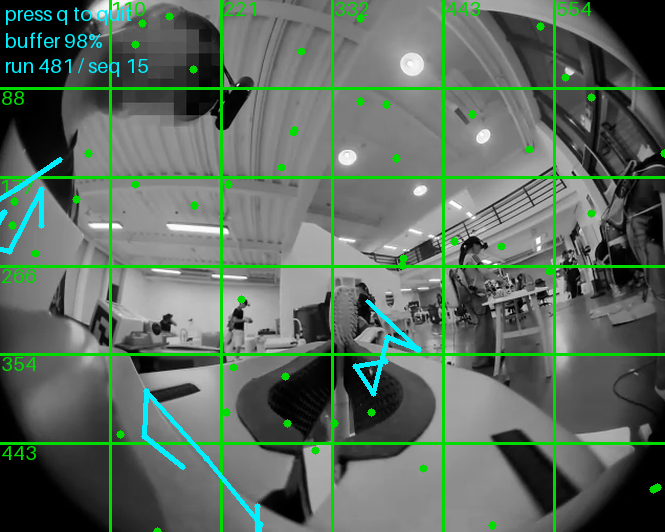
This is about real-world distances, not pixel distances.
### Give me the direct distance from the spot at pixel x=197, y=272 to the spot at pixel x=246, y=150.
4.87m

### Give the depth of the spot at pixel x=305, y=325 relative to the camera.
2.59m

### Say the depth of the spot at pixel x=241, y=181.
1.78m

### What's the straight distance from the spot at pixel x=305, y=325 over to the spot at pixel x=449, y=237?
6.22m

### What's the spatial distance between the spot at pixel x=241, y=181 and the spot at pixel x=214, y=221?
1.33m

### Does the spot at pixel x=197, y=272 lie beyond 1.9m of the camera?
yes

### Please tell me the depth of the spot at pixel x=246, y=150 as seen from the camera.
1.43m

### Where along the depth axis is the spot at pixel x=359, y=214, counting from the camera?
7.44m

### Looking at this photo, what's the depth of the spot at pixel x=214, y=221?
2.56m

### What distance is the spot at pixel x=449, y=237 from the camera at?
5.34m

